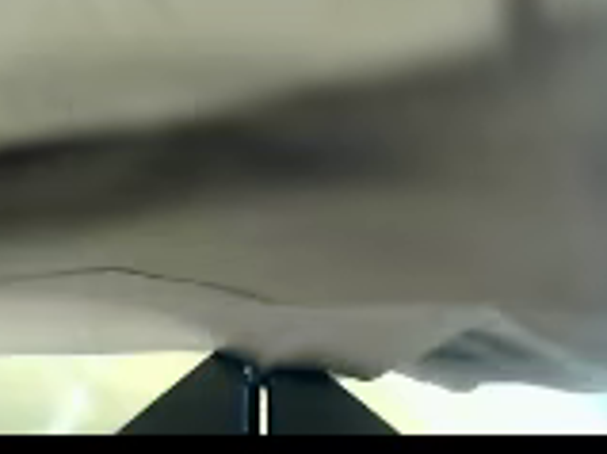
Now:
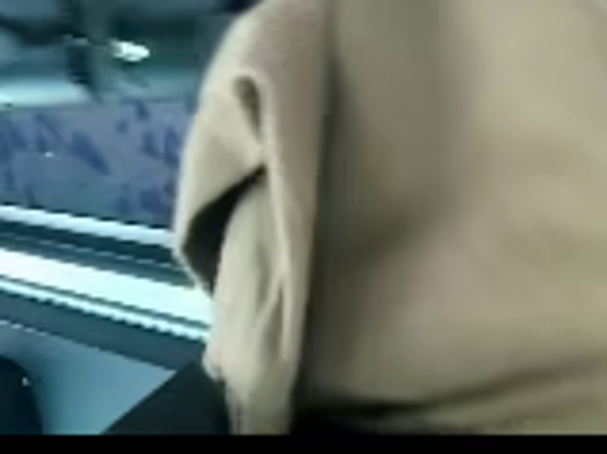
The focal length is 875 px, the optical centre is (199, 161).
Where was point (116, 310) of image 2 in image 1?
out of view
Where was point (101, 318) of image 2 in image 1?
out of view
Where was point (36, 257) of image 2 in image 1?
out of view
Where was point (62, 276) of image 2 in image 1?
out of view
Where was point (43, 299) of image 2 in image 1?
out of view
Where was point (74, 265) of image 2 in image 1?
out of view
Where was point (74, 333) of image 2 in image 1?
out of view
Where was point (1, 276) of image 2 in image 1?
out of view
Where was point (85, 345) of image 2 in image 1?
out of view
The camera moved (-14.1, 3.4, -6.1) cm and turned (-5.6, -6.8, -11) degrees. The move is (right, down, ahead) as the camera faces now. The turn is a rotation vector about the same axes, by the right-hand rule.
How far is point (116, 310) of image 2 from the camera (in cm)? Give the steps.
Same point in image 1: out of view, so can't triangulate
Estimated depth ≈ 66.4 cm
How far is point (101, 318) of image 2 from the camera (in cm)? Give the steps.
Same point in image 1: out of view, so can't triangulate
Estimated depth ≈ 67.5 cm
